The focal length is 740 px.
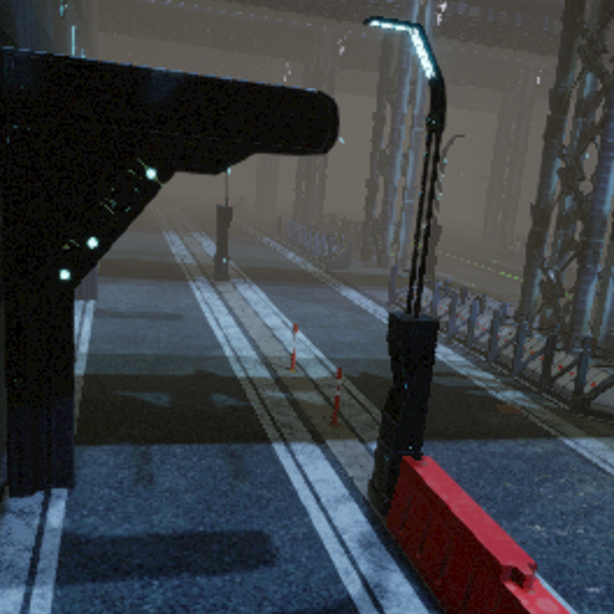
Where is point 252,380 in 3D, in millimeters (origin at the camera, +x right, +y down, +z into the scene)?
(-1014, 1480, 14463)

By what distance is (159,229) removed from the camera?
135ft

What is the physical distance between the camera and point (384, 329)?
66.7ft

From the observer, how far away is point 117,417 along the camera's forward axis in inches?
466

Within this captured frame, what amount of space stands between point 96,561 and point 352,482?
3699 mm

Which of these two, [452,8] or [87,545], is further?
[452,8]

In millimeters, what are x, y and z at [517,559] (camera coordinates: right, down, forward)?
(1882, 2259, 6323)

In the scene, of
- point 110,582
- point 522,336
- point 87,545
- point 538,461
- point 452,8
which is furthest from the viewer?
point 452,8

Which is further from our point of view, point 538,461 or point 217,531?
point 538,461

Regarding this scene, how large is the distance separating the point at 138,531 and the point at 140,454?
2249 millimetres

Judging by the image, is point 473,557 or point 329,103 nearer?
point 473,557

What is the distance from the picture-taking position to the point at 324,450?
11.2 metres

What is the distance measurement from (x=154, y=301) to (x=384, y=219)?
14081 mm

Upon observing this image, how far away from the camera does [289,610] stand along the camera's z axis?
273 inches

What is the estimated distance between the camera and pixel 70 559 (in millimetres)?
7607

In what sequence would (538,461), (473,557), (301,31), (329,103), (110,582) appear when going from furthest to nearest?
(301,31)
(538,461)
(329,103)
(110,582)
(473,557)

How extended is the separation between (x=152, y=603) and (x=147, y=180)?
460cm

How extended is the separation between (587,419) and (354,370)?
15.9ft

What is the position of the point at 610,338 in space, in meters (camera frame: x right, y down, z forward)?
(7.91, 0.87, 18.76)

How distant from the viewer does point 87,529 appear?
8.25 meters

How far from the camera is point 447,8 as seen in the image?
31.4m

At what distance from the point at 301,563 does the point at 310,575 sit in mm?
246

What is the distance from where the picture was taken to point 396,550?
8.26 meters
